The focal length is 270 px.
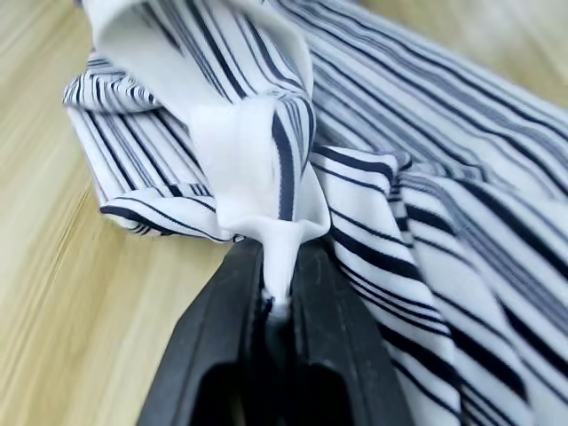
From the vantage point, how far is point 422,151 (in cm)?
12.4

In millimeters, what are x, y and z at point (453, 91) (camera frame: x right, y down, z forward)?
(86, -69, 137)

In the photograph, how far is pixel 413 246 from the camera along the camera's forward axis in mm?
79

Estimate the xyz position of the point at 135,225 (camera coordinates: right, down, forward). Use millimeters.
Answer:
(-70, -1, 127)

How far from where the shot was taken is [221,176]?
0.293 feet

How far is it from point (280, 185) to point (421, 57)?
0.14 metres

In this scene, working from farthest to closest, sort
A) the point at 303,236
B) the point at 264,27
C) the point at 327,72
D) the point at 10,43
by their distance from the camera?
1. the point at 10,43
2. the point at 327,72
3. the point at 264,27
4. the point at 303,236

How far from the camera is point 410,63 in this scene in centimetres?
15.4

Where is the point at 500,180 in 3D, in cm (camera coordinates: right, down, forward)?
(8.5, -1.9, 10.6)

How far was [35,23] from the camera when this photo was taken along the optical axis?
35.9 centimetres

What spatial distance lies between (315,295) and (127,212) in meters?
0.10

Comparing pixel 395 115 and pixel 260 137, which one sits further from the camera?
pixel 395 115

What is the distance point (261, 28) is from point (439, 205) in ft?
0.33

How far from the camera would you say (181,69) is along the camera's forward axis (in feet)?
0.36

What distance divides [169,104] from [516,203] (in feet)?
0.42

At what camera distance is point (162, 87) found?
110 millimetres

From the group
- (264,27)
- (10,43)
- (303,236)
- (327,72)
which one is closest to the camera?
(303,236)

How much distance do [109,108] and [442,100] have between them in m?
0.18

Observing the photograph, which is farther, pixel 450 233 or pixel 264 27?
pixel 264 27

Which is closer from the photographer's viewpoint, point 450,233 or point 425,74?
point 450,233

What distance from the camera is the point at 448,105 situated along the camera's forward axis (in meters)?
0.13

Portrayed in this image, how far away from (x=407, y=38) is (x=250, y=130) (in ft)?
0.49

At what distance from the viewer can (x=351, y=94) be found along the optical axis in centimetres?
15.1
